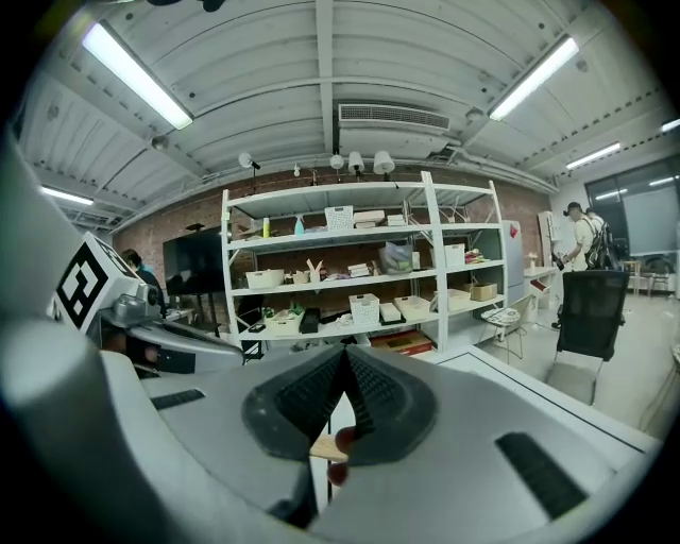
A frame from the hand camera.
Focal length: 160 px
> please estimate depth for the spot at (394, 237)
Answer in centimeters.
184.2 centimeters
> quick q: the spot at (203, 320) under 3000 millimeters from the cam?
yes
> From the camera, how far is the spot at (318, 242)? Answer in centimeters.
181.4 centimeters
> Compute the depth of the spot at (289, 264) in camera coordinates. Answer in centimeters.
201.1 centimeters
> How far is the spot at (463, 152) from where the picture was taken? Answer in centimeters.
166.3 centimeters
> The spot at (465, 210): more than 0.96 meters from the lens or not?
yes
